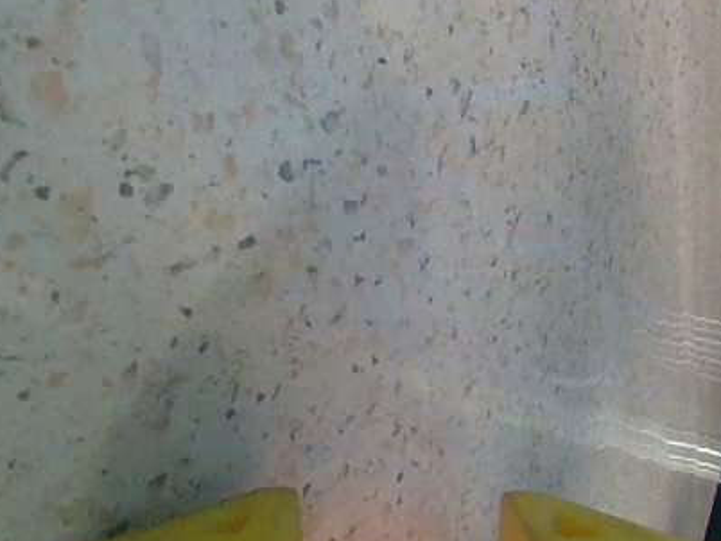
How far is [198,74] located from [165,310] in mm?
27

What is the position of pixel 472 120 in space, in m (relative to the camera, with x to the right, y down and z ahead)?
(0.022, -0.029, 0.137)

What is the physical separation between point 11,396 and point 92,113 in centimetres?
2.8

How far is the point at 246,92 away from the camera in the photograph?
0.086 m

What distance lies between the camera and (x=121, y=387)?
7.8cm

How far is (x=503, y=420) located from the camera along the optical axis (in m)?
0.177

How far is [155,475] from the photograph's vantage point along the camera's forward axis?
8.4 centimetres

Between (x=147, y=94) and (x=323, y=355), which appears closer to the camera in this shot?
(x=147, y=94)

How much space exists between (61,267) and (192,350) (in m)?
0.021

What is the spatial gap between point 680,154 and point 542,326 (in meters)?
0.164

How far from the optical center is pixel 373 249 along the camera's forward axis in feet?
0.378

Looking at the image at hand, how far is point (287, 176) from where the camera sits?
3.74 inches

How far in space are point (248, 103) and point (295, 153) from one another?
0.011 metres

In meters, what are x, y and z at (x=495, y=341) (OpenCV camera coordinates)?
(0.032, 0.017, 0.165)

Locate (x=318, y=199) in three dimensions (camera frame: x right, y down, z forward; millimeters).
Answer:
(-6, -10, 101)

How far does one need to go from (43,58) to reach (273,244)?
0.126ft

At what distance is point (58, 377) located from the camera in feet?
0.235

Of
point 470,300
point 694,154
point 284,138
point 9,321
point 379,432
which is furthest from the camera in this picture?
point 694,154

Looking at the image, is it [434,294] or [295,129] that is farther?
[434,294]

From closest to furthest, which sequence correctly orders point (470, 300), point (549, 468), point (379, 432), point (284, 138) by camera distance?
point (284, 138) → point (379, 432) → point (470, 300) → point (549, 468)

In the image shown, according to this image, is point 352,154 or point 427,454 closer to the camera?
point 352,154

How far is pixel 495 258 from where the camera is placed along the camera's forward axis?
0.157 m

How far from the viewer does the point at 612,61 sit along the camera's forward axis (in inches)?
7.98
